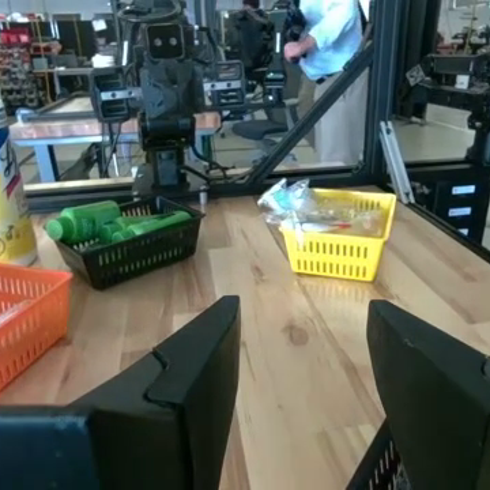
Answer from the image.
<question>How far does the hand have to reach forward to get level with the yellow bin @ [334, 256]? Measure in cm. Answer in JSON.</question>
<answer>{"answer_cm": 33.8}</answer>
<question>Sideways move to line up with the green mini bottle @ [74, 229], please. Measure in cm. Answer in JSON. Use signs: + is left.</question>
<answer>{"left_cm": 21.6}</answer>
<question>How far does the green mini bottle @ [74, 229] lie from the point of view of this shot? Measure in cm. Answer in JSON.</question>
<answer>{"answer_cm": 46.9}</answer>
